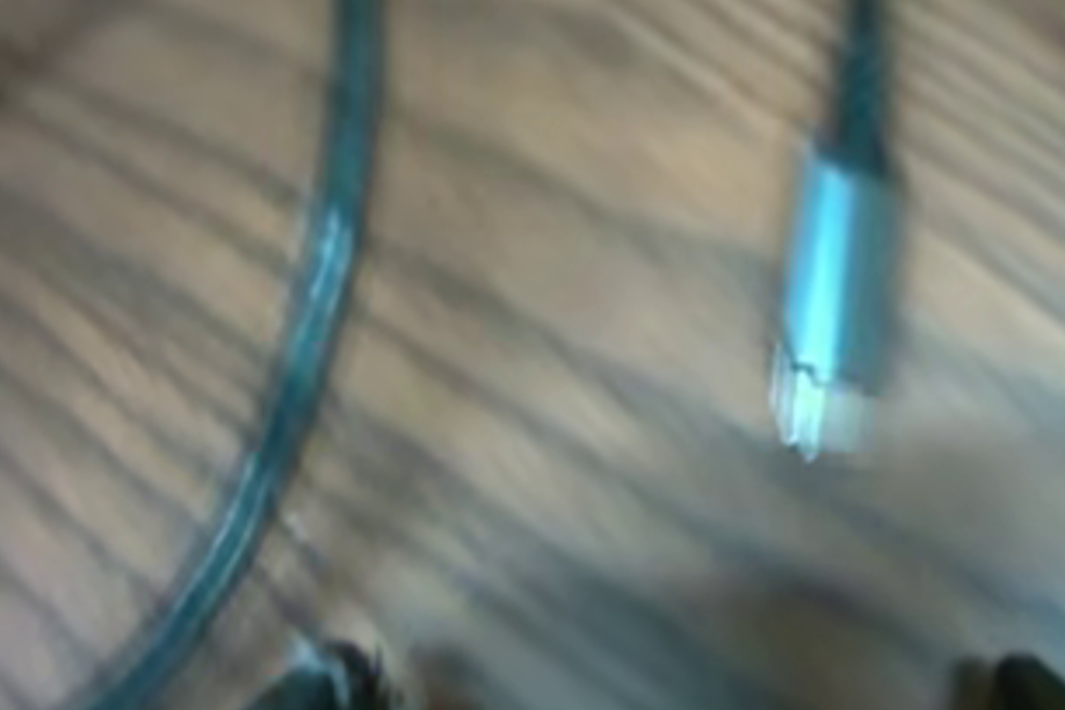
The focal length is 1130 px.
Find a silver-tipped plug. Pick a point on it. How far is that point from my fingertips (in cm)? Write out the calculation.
Where the fingertips would meet: at (694, 708), depth ≈ 9.5 cm
Silver-tipped plug: at (833, 335), depth ≈ 11.4 cm
Ahead = object depth − fingertip depth = 11.4 − 9.5 = 1.9 cm
Right of the fingertips ≈ 1.4 cm
Down from the fingertips ≈ -3.1 cm
Distance = √(ahead² + right² + down²) = √(1.9² + 1.4² + (-3.1)²) = 3.9 cm
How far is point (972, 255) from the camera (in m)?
0.117
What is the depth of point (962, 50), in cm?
12.6
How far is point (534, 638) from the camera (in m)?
0.108
